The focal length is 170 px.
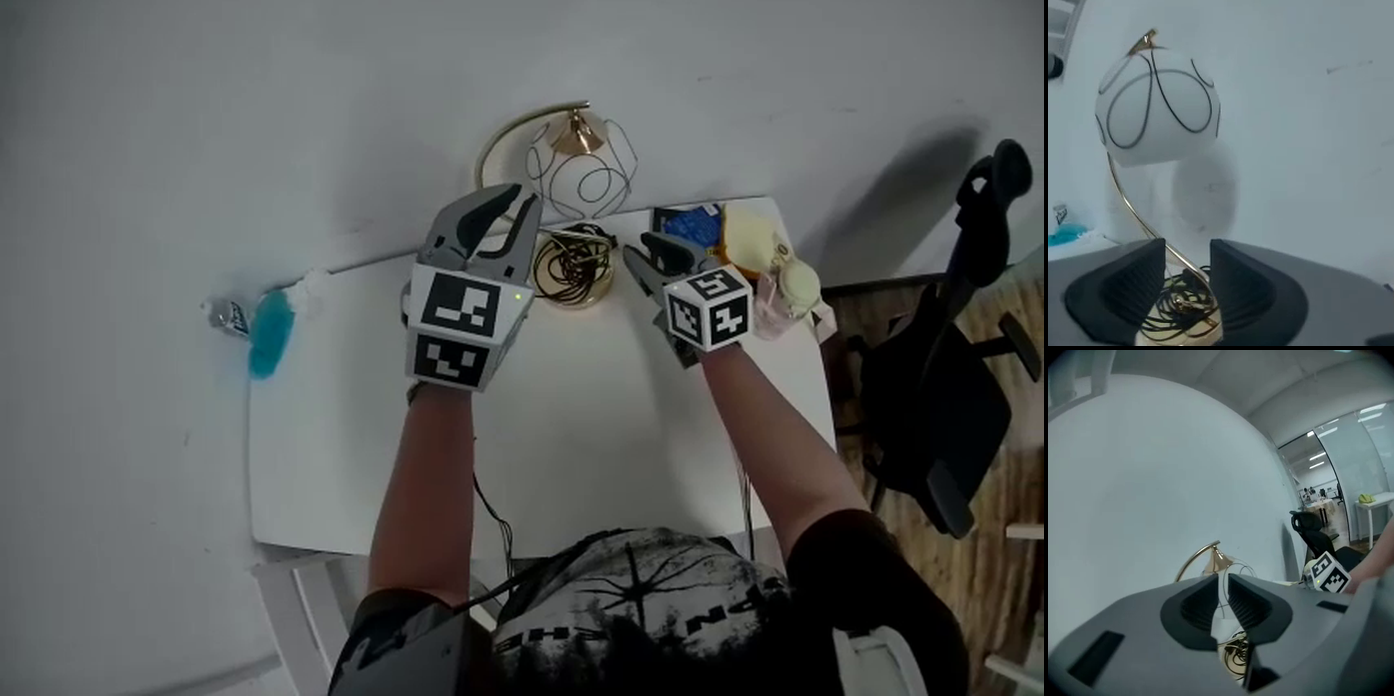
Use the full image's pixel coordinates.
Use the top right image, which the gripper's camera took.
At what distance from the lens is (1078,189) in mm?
555

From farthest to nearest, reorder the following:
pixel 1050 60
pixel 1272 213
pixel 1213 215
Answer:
pixel 1213 215, pixel 1272 213, pixel 1050 60

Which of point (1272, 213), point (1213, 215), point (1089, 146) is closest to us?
point (1272, 213)

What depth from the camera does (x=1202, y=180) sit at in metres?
0.30

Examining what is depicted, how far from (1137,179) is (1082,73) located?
49.7 centimetres

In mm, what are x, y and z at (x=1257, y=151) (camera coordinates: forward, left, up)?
(250, -55, 31)

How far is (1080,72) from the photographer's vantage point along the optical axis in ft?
1.39

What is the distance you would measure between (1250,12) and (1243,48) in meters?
0.07

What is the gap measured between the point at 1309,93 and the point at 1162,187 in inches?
12.41

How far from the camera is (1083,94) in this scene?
16.97 inches

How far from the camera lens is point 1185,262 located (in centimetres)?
34.6

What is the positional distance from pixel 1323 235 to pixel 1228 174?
0.567 feet

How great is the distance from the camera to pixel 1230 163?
0.27 m

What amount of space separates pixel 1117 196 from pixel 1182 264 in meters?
0.27

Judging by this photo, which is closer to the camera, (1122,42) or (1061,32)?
(1122,42)

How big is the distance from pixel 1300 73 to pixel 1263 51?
0.06m

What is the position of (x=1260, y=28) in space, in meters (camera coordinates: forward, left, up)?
(0.203, -0.070, 0.212)

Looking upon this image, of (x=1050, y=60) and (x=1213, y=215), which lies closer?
(x=1050, y=60)

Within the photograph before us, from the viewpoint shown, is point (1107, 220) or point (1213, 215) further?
point (1107, 220)

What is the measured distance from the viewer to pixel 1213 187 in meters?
0.29

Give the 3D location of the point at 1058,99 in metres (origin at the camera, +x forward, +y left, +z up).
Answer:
(0.552, 0.824, 0.382)

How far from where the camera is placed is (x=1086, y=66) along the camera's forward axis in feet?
1.32

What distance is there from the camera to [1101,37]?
1.140ft
